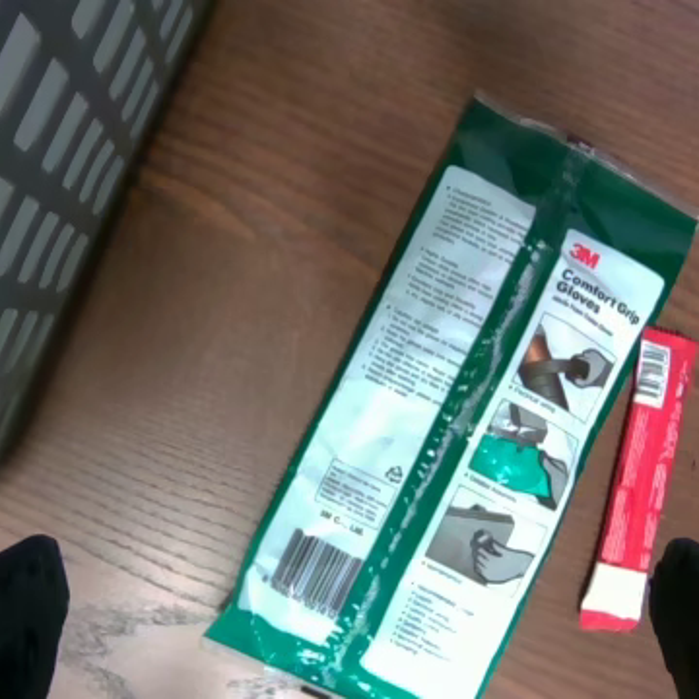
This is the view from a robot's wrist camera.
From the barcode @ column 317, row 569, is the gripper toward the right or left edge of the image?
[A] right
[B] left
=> A
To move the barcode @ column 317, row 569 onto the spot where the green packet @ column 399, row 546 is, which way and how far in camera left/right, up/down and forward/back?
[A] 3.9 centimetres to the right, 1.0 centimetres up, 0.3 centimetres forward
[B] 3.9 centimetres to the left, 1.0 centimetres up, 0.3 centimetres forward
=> A
